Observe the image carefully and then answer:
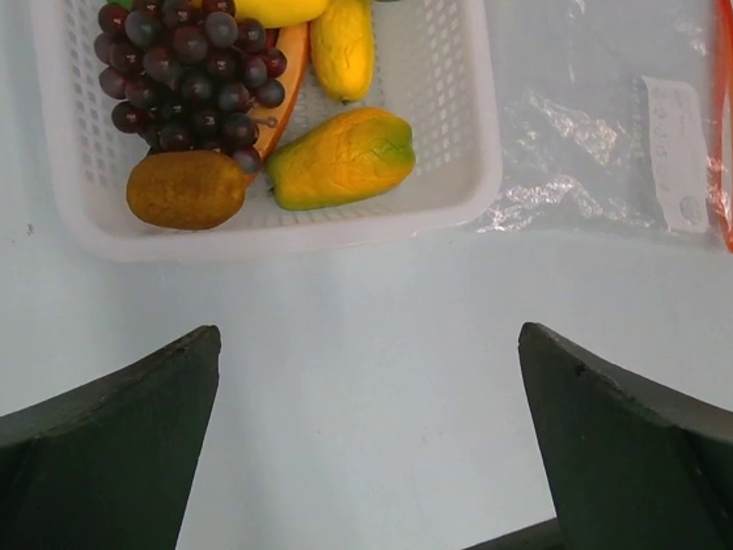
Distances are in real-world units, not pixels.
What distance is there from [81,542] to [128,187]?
0.265 metres

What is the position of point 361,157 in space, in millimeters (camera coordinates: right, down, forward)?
(-3, -79, 346)

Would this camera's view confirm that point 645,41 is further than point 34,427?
Yes

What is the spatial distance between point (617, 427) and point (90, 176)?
30.4cm

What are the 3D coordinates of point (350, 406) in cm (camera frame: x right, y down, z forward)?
(-1.3, 10.5, 40.8)

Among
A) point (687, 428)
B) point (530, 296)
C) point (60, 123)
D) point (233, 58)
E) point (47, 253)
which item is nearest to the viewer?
point (687, 428)

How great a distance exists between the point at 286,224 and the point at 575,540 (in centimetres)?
24.3

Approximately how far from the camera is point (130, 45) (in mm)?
308

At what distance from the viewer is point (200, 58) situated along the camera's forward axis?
1.015 feet

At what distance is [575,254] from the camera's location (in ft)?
1.460

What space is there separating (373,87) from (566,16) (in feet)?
0.638

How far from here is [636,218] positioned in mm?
456

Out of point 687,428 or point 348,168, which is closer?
point 687,428

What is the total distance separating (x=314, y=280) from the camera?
1.334ft

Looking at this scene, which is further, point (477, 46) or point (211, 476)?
point (211, 476)

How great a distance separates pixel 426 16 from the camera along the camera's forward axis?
36.7 centimetres

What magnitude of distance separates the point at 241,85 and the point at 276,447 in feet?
0.869

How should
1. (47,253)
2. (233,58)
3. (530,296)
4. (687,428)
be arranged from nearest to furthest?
1. (687,428)
2. (233,58)
3. (47,253)
4. (530,296)

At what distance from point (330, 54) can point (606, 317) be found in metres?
0.320

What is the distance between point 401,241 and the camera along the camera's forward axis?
42.0cm

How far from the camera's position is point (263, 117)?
14.24 inches

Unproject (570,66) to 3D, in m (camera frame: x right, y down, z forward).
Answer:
(0.182, -0.187, 0.451)

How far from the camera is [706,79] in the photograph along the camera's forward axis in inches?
18.71
